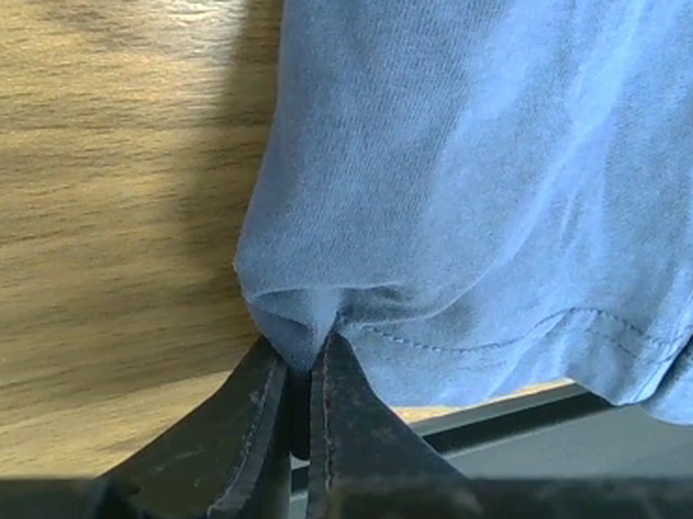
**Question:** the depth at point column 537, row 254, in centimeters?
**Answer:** around 15.5 centimeters

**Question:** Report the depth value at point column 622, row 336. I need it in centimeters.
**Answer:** around 18.3 centimeters

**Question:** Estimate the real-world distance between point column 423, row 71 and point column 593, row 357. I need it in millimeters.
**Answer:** around 108 millimeters

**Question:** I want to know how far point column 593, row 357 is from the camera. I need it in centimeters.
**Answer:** around 18.8 centimeters

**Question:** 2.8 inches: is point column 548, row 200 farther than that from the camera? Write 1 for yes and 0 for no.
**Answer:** 1

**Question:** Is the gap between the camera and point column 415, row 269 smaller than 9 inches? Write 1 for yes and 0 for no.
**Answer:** 1

